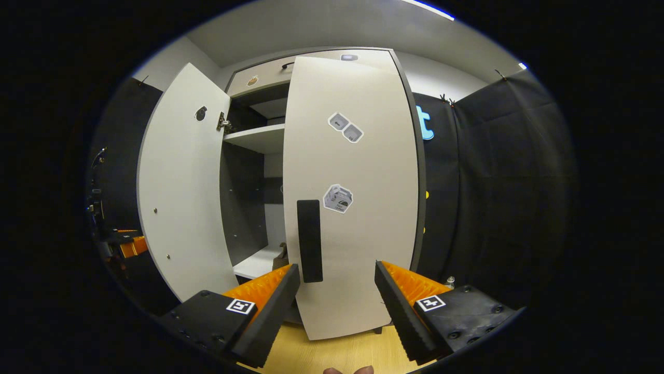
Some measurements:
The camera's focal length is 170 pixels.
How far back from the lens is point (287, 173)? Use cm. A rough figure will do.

around 29 cm

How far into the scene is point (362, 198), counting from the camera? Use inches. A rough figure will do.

around 12 in

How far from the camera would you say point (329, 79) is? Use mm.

around 292 mm

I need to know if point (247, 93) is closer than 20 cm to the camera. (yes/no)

no

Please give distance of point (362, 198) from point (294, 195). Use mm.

around 123 mm

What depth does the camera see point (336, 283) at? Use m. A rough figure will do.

around 0.30 m

